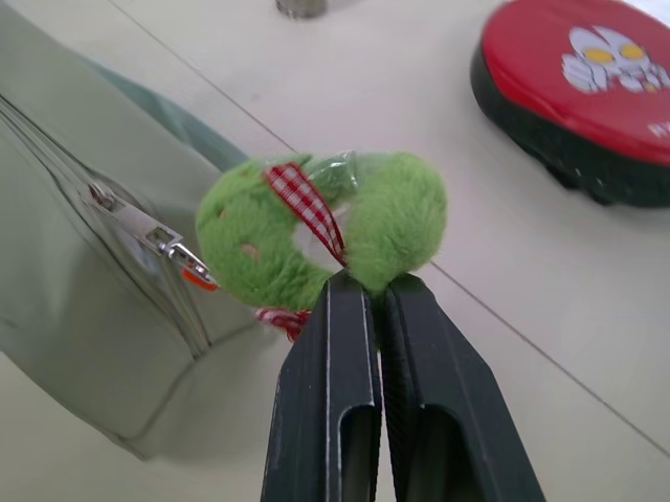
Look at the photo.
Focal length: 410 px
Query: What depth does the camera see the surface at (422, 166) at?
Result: 9.9 cm.
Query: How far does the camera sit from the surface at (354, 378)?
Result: 6.2 cm.
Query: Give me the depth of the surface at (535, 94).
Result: 34.5 cm.
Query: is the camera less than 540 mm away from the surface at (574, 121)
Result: Yes.
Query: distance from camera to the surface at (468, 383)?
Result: 6.2 cm.
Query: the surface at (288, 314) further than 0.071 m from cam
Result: Yes.
